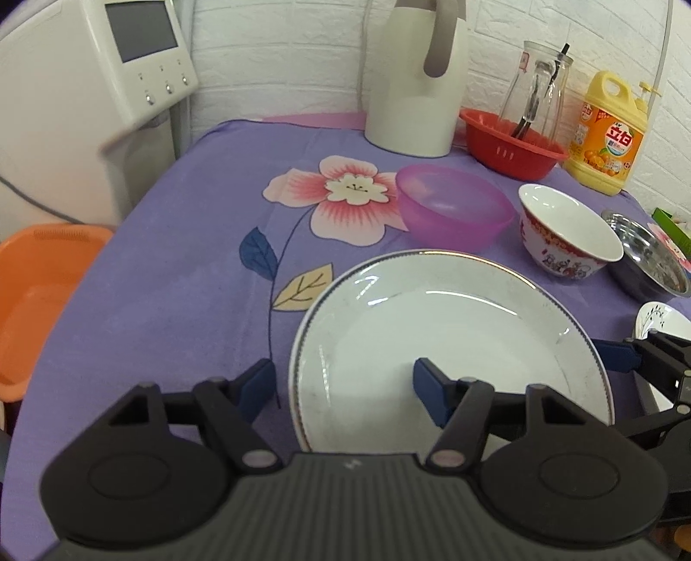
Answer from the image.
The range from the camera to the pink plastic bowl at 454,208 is 11 in.
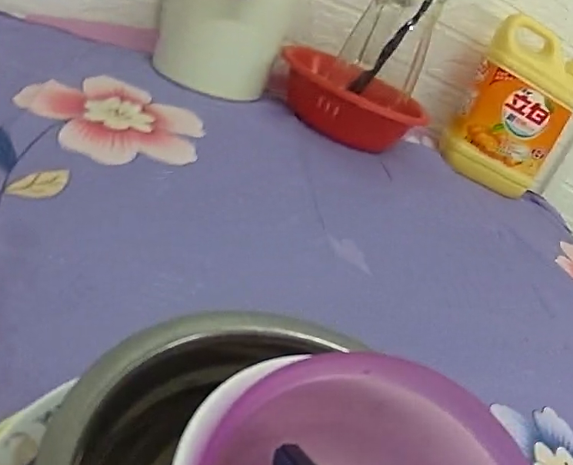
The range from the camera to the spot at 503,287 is 20 in.
